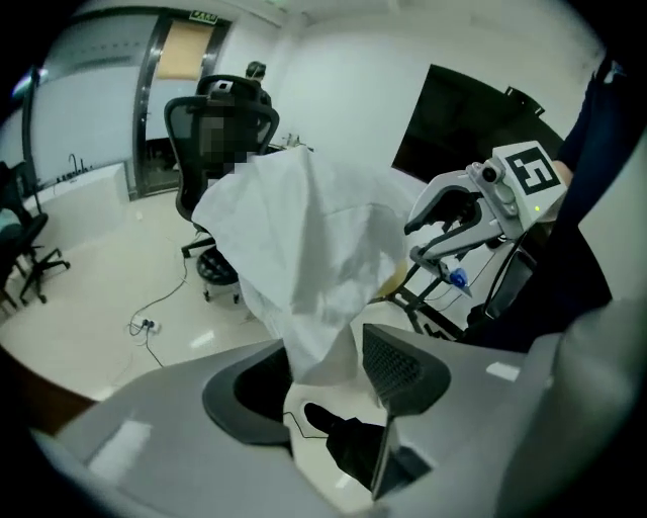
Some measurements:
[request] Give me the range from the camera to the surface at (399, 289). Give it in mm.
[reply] around 1166 millimeters
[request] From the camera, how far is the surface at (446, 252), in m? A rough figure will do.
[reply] around 0.14 meters
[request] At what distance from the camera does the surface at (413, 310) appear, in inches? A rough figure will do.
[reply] around 45 inches
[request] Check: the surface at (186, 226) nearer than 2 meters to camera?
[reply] yes
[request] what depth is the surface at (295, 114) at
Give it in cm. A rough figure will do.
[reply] around 142 centimeters
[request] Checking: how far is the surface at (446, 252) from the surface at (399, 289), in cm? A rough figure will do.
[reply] around 117 centimeters
